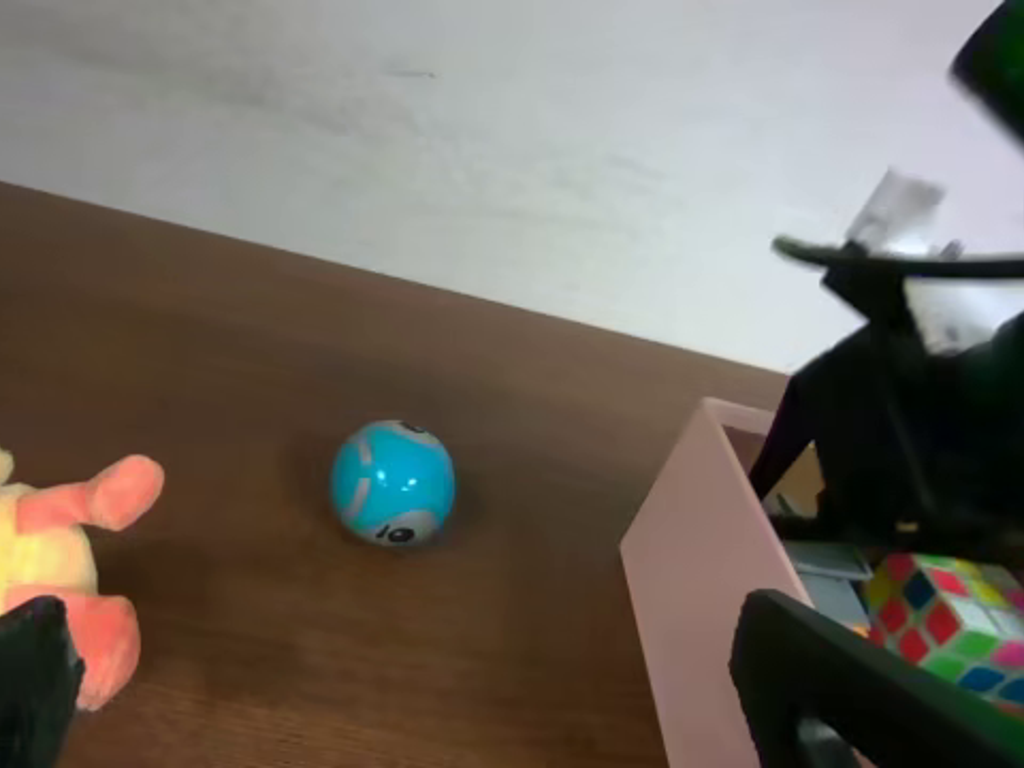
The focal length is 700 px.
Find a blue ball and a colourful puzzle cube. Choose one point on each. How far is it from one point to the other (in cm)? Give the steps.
Blue ball: at (393, 487), depth ≈ 31.0 cm
Colourful puzzle cube: at (956, 617), depth ≈ 30.7 cm
Gap across the image ≈ 25.9 cm
Depth gap = 31.0 − 30.7 = 0.3 cm
Total distance = √(gap across the image² + depth gap²) = √(25.9² + 0.3²) = 25.9 cm
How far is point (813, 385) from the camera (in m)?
0.243
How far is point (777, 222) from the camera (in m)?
0.581
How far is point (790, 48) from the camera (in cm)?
51.5
